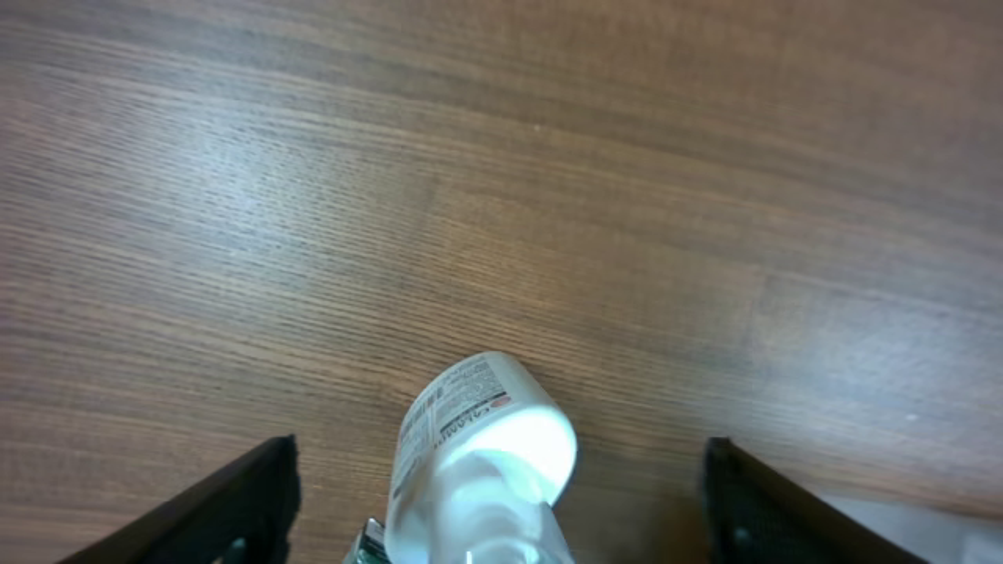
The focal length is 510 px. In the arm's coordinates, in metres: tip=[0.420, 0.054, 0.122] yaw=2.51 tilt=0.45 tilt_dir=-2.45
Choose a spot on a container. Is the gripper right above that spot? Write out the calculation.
Container: at (486, 439)
Spot straight below the gripper: (473, 380)
Offset right in the picture ≈ 0.001 m
Offset up in the picture ≈ -0.009 m
Picture right, in the arm's axes = (cos(yaw), sin(yaw)) = (cos(2.51), sin(2.51)) = (-0.807, 0.590)
Picture up, in the arm's axes = (-sin(yaw), cos(yaw)) = (-0.590, -0.807)
Move = offset right × picture right + offset up × picture up = 0.001 × (-0.807, 0.590) + (-0.009) × (-0.590, -0.807) = (0.005, 0.008) m
Goal = tip + move = (0.420, 0.054) + (0.005, 0.008) = (0.425, 0.062) m
Length of the move = √(0.005² + 0.008²) = 0.009 m
Lined up (within 0.02 m)? 0.009 < 0.02, so yes
